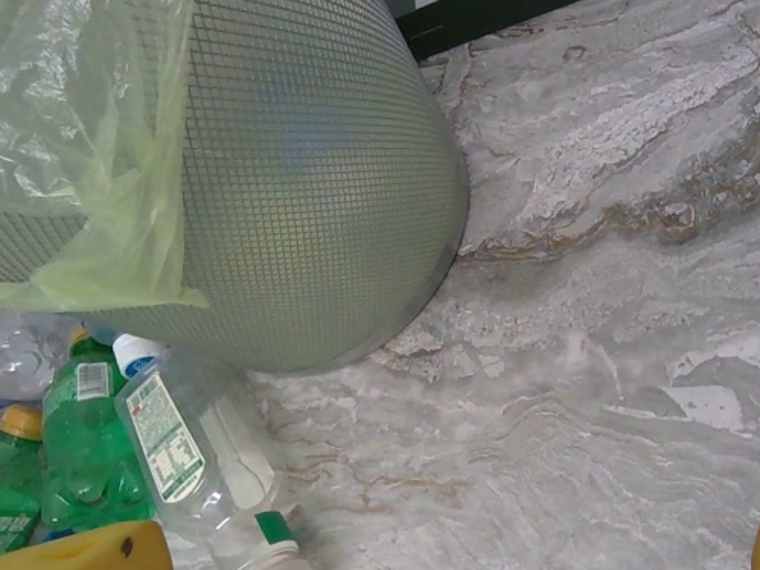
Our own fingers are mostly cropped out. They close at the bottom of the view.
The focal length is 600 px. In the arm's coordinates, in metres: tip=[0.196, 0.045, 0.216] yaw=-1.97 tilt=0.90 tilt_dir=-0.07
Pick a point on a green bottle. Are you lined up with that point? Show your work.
Green bottle: at (93, 480)
Where the gripper would land if it went straight down: (635, 558)
Error right in the image ≈ -0.278 m
Error up in the image ≈ 0.047 m
Image right, in the arm's axes = (cos(yaw), sin(yaw)) = (cos(-1.97), sin(-1.97)) = (-0.389, -0.921)
Image up, in the arm's axes = (-sin(yaw), cos(yaw)) = (0.921, -0.389)
Move = error right · image right + error up · image up = -0.278 · (-0.389, -0.921) + 0.047 · (0.921, -0.389) = (0.151, 0.238) m
Target = tip + move = (0.196, 0.045) + (0.151, 0.238) = (0.347, 0.283) m
Length of the move = √(0.151² + 0.238²) = 0.282 m
Lined up (within 0.02 m)? 0.282 ≥ 0.02, so no
